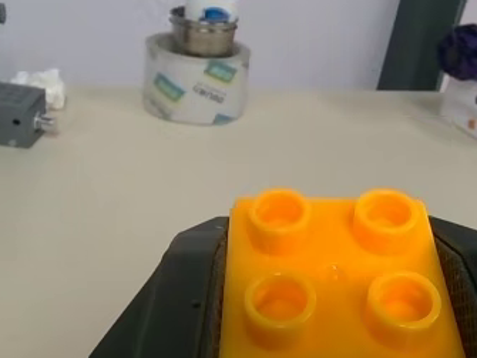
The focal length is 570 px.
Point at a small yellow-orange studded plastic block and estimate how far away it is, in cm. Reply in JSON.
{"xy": [336, 314], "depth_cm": 7.4}
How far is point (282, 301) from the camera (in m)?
0.07
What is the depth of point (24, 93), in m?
0.42
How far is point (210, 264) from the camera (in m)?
0.08
